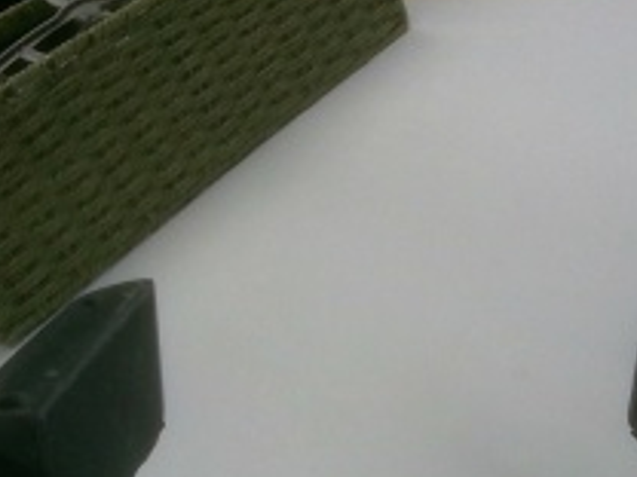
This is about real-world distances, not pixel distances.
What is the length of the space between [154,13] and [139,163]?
8.7 cm

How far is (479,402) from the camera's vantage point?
233mm

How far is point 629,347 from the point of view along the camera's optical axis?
22.7 cm

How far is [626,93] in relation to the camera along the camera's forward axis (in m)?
0.347

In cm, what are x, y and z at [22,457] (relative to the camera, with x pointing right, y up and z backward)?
(-3.0, -2.2, -6.6)

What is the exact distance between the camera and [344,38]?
1.594 ft

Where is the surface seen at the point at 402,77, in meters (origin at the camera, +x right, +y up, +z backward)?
(0.058, 0.110, -0.460)

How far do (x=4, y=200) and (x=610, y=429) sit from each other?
0.317 metres

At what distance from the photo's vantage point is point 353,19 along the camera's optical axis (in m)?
0.488

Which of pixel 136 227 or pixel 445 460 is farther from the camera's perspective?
pixel 136 227

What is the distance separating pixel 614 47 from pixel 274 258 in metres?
0.232

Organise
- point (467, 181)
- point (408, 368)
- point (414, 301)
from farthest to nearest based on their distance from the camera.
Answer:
point (467, 181), point (414, 301), point (408, 368)

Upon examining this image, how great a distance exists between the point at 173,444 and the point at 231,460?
0.032 m

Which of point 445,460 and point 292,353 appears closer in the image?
point 445,460

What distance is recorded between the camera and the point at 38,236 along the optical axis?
377mm

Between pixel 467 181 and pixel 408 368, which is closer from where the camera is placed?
pixel 408 368

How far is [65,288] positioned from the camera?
1.288 ft

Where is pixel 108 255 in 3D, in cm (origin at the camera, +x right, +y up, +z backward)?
(-12.7, -1.1, -40.5)

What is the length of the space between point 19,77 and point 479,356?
0.275 meters

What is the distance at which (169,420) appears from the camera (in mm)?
287

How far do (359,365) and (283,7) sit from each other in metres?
0.275

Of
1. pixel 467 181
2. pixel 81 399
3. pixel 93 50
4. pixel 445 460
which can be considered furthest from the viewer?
pixel 93 50

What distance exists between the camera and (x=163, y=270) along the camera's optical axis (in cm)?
38.2
